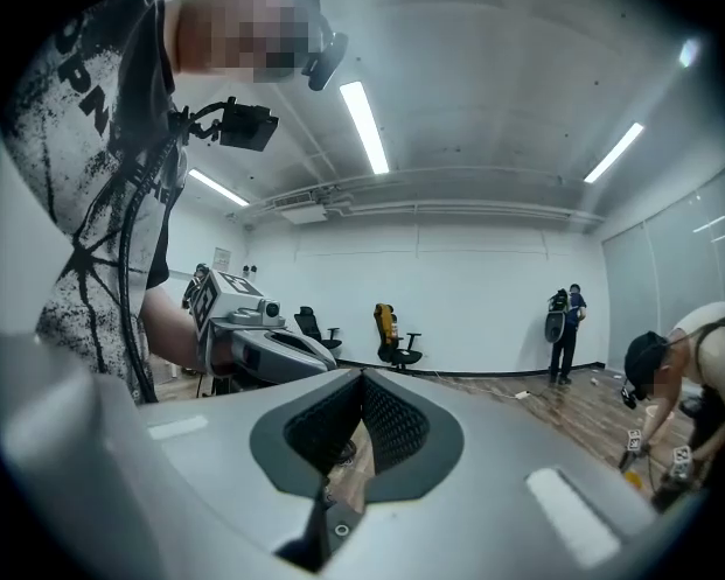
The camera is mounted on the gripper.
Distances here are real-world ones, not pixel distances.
* **dist the point at x=287, y=182 to the point at x=211, y=264:** 2.74 metres
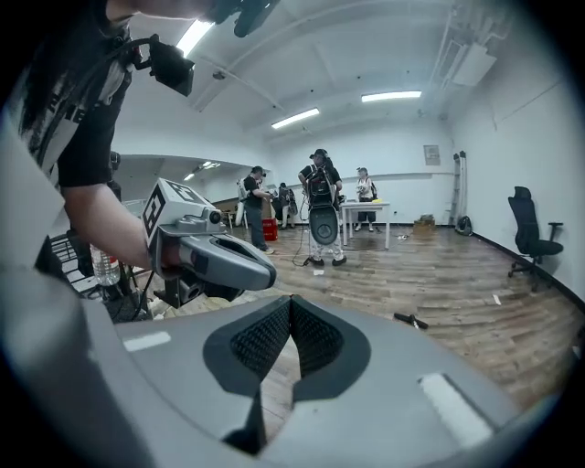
* **dist the point at x=338, y=107 to the point at x=398, y=196:** 2.96 metres
